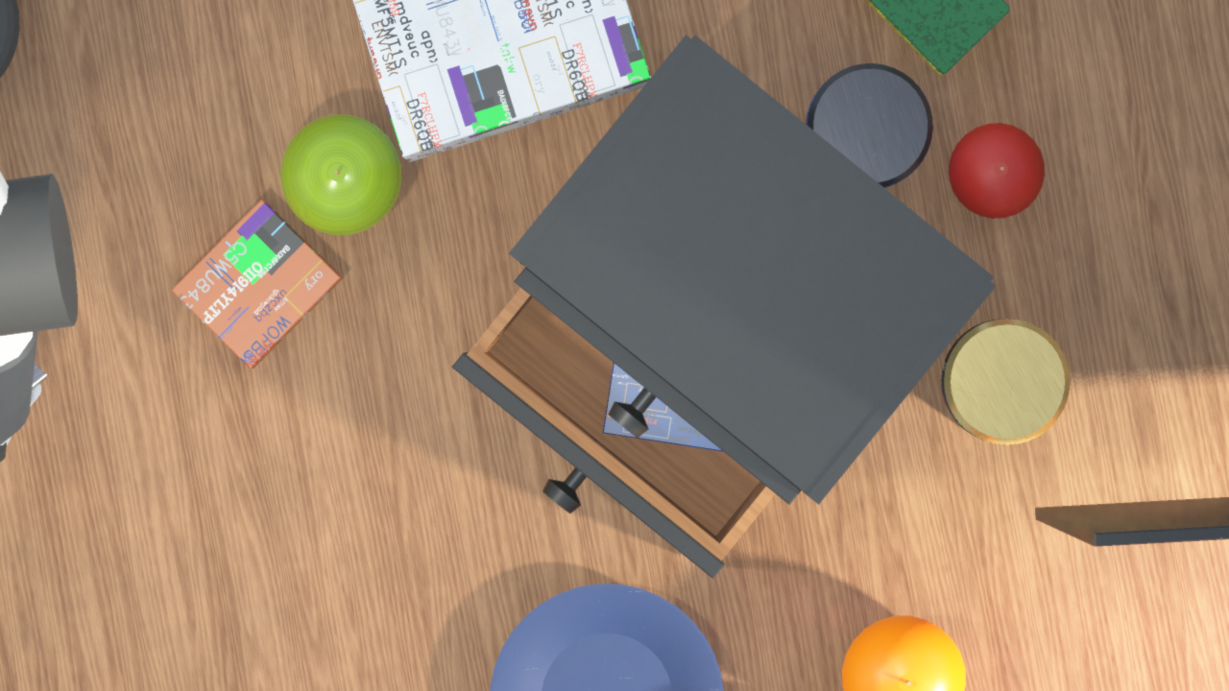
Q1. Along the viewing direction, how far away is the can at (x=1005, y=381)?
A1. 9.2 feet.

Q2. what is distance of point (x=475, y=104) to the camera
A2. 9.1 feet, roughly.

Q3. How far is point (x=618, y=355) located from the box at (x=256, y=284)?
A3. That's roughly 1.2 feet.

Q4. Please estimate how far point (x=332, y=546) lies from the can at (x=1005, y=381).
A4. I'd say 1.5 feet.

